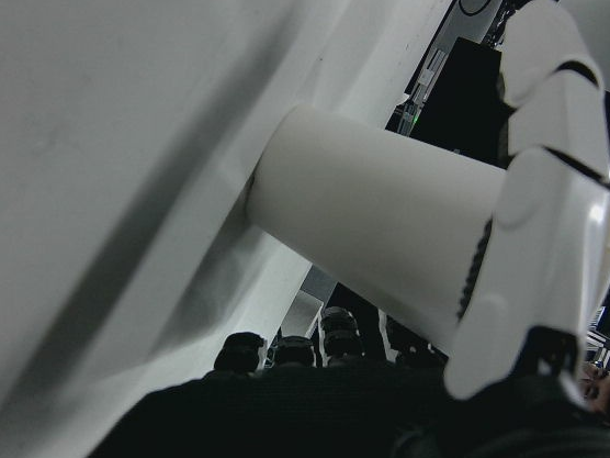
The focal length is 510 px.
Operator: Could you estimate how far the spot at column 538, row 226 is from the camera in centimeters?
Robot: 8.1 centimetres from the camera.
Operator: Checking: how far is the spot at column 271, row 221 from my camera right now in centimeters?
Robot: Somewhere near 19.0 centimetres.
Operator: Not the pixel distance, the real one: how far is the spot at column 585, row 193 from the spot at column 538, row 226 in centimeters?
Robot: They're about 0.9 centimetres apart.
